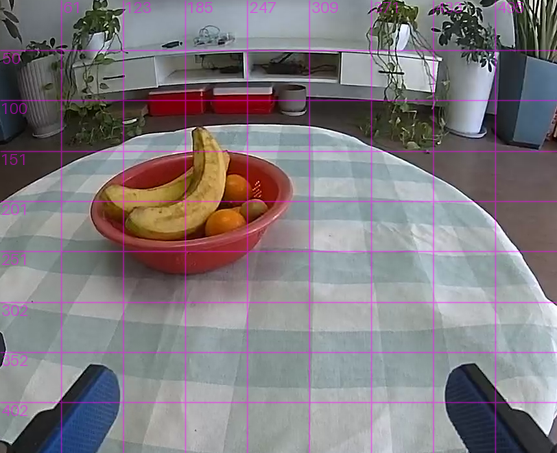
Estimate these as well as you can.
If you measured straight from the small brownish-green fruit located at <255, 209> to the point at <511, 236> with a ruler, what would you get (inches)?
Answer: 49.5 inches.
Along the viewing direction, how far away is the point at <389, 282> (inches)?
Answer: 13.6 inches.
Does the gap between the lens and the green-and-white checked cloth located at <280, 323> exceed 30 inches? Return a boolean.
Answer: False
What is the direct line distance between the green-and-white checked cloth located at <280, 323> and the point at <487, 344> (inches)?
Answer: 6.7 inches.
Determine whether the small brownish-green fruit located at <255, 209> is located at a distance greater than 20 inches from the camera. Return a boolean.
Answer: False
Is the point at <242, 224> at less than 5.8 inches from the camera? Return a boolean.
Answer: False
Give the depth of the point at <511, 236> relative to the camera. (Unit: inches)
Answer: 50.0 inches.
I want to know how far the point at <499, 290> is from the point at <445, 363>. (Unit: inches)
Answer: 4.4 inches.
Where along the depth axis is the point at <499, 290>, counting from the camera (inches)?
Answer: 13.0 inches.
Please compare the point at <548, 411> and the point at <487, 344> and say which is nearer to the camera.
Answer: The point at <548, 411>.
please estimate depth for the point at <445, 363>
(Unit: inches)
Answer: 10.5 inches.
